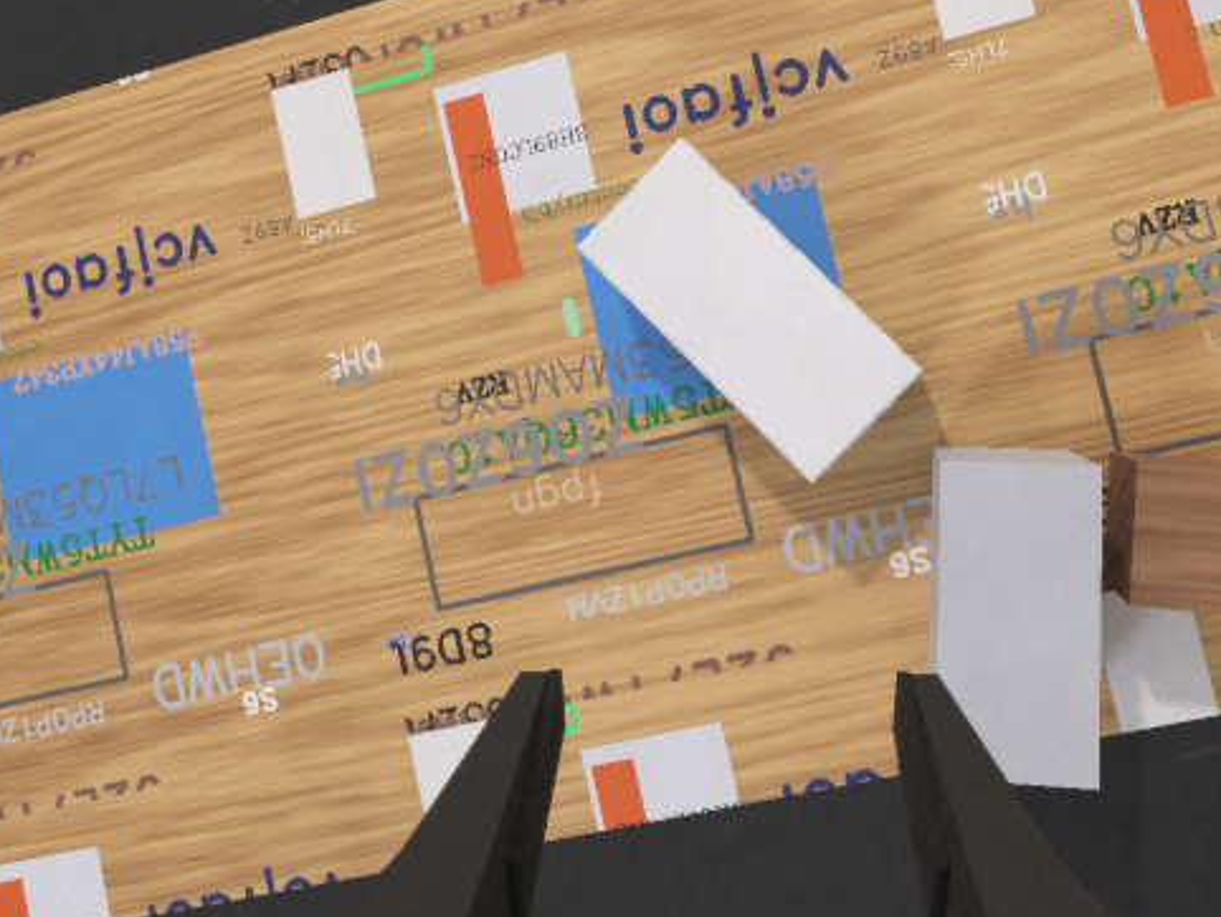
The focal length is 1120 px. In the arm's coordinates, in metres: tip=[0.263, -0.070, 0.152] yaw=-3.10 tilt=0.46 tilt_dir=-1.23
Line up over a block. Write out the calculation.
Block: at (1019, 606)
Spot straight below the gripper: (804, 545)
Error right in the picture: about 0.045 m
Error up in the picture: about -0.004 m
Picture right, in the arm's axes = (cos(yaw), sin(yaw)) = (cos(-3.10), sin(-3.10)) = (-0.999, -0.042)
Picture up, in the arm's axes = (-sin(yaw), cos(yaw)) = (0.042, -0.999)
Move = error right * picture right + error up * picture up = 0.045 * (-0.999, -0.042) + (-0.004) * (0.042, -0.999) = (-0.045, 0.002) m
New position = tip + move = (0.263, -0.070) + (-0.045, 0.002) = (0.218, -0.068) m
Length of the move = sqrt((-0.045)^2 + 0.002^2) = 0.045 m
Lined up already (within 0.02 m)? 0.045 >= 0.02, so no
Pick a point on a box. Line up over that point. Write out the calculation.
Box: at (748, 310)
Spot straight below the gripper: (804, 545)
Error right in the picture: about -0.011 m
Error up in the picture: about 0.054 m
Picture right, in the arm's axes = (cos(yaw), sin(yaw)) = (cos(-3.10), sin(-3.10)) = (-0.999, -0.042)
Picture up, in the arm's axes = (-sin(yaw), cos(yaw)) = (0.042, -0.999)
Move = error right * picture right + error up * picture up = -0.011 * (-0.999, -0.042) + 0.054 * (0.042, -0.999) = (0.013, -0.053) m
New position = tip + move = (0.263, -0.070) + (0.013, -0.053) = (0.276, -0.123) m
Length of the move = sqrt(0.013^2 + (-0.053)^2) = 0.055 m
Lined up already (within 0.02 m)? 0.055 >= 0.02, so no
